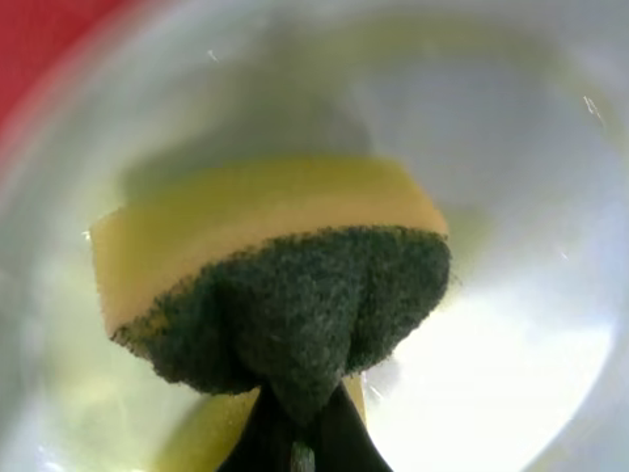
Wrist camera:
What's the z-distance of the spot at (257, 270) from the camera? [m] 0.072 m
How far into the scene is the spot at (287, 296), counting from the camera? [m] 0.071 m
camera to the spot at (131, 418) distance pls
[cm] 9.7 cm
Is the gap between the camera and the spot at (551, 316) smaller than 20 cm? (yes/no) yes
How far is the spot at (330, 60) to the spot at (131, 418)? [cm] 9.0 cm
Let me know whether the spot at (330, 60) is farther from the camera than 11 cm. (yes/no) no
